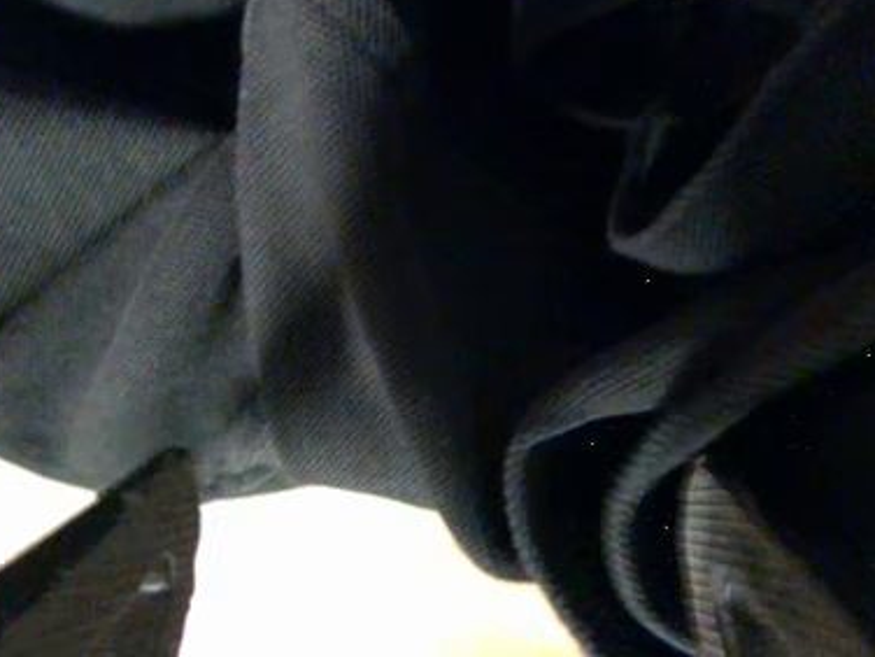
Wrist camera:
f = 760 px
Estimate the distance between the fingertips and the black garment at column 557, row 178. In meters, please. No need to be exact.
0.05 meters.
